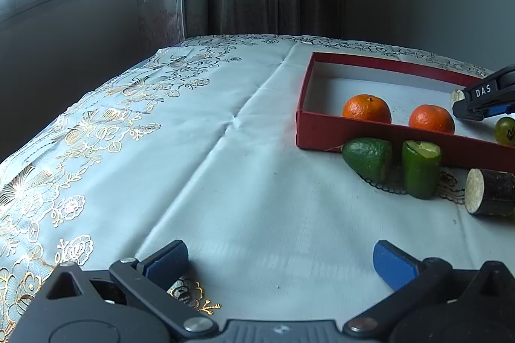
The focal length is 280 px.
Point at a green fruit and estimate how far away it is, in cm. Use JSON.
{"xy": [367, 157], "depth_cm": 19.3}
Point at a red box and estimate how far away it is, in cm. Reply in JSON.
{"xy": [323, 130], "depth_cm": 21.6}
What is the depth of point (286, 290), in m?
0.134
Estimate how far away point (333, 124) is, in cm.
21.0
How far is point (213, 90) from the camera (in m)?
0.334
